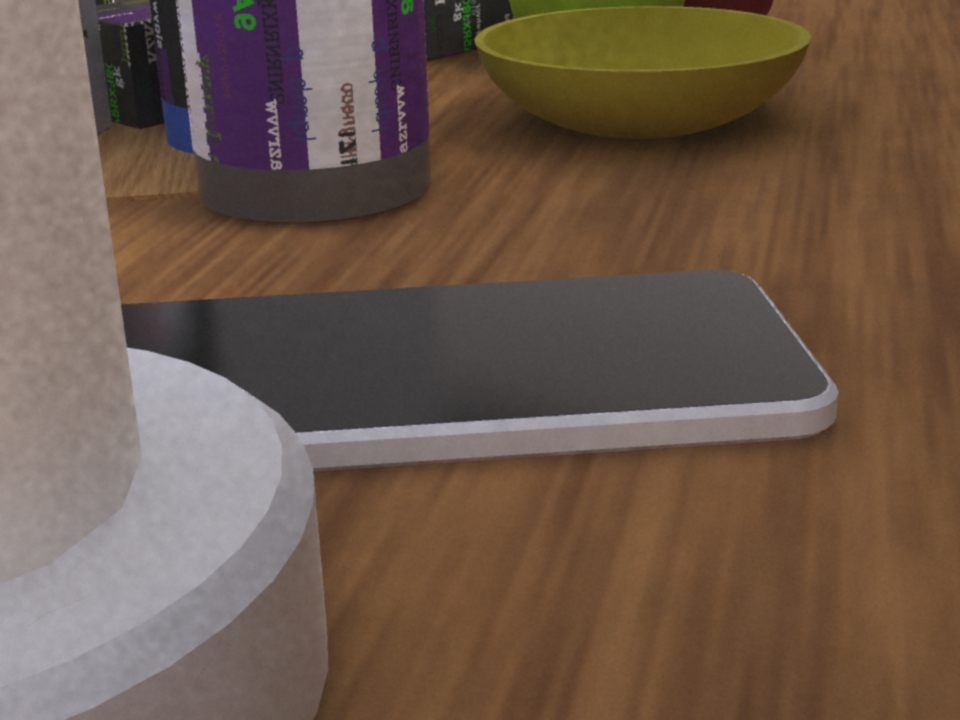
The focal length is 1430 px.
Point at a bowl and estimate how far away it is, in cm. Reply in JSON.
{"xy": [642, 46], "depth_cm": 53.2}
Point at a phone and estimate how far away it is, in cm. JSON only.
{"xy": [507, 366], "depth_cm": 28.6}
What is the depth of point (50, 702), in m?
0.150
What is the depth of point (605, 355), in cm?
29.0
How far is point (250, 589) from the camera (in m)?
0.170
